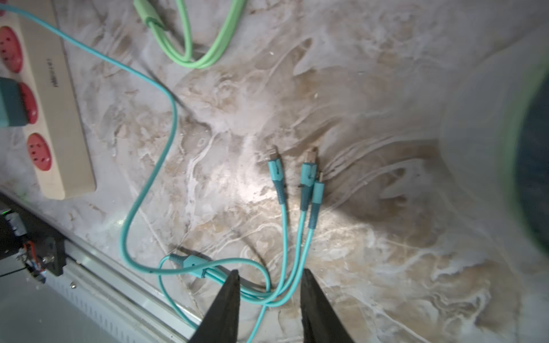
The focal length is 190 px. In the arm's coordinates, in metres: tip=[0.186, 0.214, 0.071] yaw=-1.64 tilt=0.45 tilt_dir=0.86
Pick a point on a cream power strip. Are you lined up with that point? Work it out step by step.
Cream power strip: pixel (52, 148)
Going straight down, the gripper lands at: (298, 229)
Gap right in the picture ≈ -0.240 m
Gap up in the picture ≈ 0.050 m
Picture right, in the arm's axes = (cos(yaw), sin(yaw)) = (cos(-1.64), sin(-1.64)) = (-0.069, -0.998)
Picture up, in the arm's axes = (-sin(yaw), cos(yaw)) = (0.998, -0.069)
Move = gap right × picture right + gap up × picture up = -0.240 × (-0.069, -0.998) + 0.050 × (0.998, -0.069) = (0.066, 0.236) m
Target = tip + move = (0.186, 0.214) + (0.066, 0.236) = (0.252, 0.450) m
Distance to move = √(0.066² + 0.236²) = 0.245 m
Lined up (within 0.02 m)? 0.245 ≥ 0.02, so no
